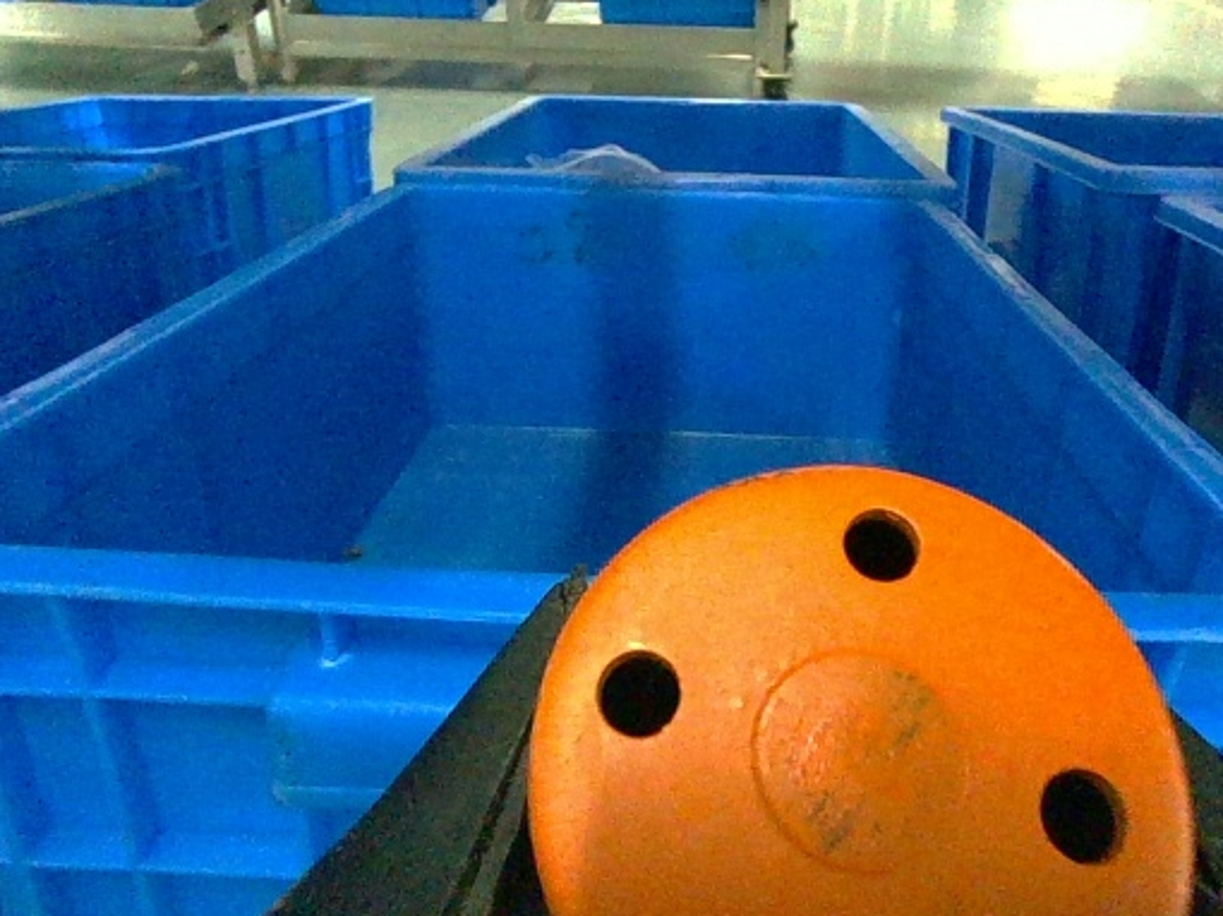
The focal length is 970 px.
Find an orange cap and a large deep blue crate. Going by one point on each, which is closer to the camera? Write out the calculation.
Orange cap: at (842, 713), depth: about 6.3 cm
Large deep blue crate: at (1061, 185), depth: about 67.5 cm
Depths: 6.3 < 67.5
Closer to the camera: orange cap
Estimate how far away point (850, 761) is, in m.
0.062
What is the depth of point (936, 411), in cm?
48.7
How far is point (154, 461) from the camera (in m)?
0.305
